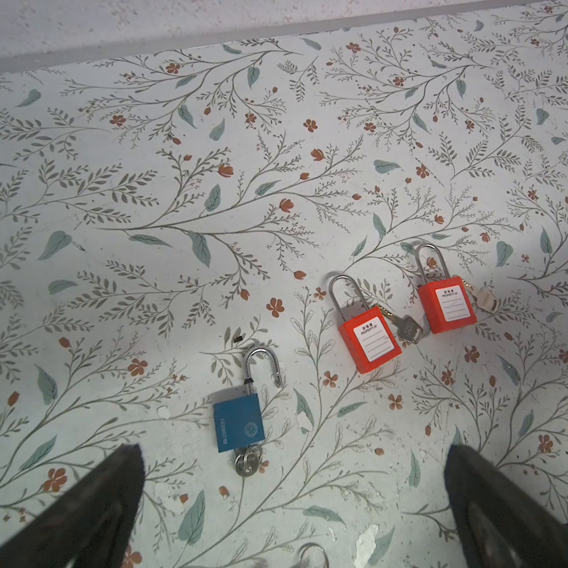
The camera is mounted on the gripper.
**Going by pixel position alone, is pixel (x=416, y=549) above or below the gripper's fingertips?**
Below.

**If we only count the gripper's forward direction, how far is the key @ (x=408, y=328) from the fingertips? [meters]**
0.197 meters.

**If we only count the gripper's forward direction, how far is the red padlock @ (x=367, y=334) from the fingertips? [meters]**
0.173 meters.

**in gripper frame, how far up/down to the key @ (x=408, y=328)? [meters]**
0.091 meters down.

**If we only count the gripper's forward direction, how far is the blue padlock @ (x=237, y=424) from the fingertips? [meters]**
0.117 meters.

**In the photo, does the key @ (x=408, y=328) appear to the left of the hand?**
No.

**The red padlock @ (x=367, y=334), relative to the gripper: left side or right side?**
Right.

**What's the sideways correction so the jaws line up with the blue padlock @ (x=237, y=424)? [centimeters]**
4.2 centimeters to the left.

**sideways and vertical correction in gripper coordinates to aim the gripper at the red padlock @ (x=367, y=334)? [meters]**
0.068 meters to the right, 0.080 meters down.

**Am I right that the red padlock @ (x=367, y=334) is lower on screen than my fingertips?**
No.

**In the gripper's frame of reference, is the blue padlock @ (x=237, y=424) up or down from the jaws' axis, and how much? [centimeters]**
12.1 centimeters down.

